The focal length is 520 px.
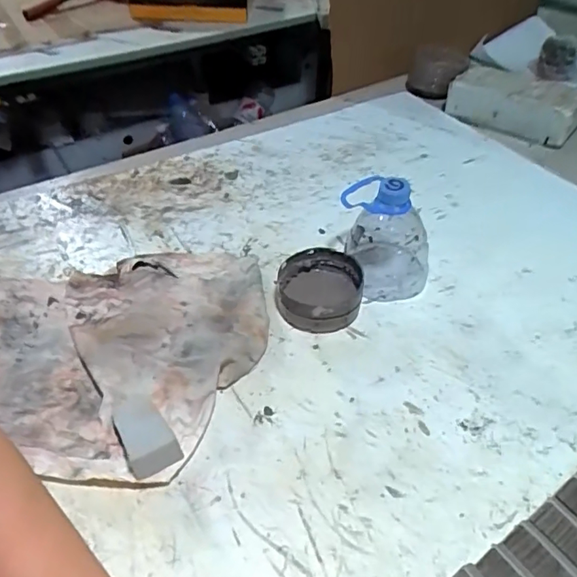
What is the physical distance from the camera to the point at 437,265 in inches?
24.84

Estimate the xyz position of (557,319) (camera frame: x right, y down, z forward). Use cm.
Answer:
(29.5, 3.4, 57.6)

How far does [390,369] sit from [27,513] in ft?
1.10

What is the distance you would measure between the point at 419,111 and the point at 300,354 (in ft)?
1.95

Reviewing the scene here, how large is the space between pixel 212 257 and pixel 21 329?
0.730ft

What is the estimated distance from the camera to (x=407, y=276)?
1.950 ft

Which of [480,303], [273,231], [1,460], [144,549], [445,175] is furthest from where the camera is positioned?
[445,175]

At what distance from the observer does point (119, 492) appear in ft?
1.40

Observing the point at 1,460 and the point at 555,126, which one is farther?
the point at 555,126

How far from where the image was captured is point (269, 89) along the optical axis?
200.4cm

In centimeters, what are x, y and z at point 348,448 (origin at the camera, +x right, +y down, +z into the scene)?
(5.3, 14.1, 46.1)

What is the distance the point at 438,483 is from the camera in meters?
0.44

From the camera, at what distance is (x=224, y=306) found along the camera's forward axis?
1.835ft

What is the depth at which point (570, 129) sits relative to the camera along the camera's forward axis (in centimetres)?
84.1

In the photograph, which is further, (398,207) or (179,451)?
(398,207)

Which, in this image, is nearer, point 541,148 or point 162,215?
point 162,215

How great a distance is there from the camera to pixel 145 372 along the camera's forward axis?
51.0 cm

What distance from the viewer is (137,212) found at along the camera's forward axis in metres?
0.72

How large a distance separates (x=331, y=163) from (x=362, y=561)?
1.913 ft

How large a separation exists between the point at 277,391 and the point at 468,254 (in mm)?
318

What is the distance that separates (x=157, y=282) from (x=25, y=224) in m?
0.25

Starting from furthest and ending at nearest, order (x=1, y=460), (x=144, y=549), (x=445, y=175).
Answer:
(x=445, y=175)
(x=144, y=549)
(x=1, y=460)

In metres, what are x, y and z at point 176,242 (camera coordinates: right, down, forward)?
(-0.144, -0.059, 0.675)
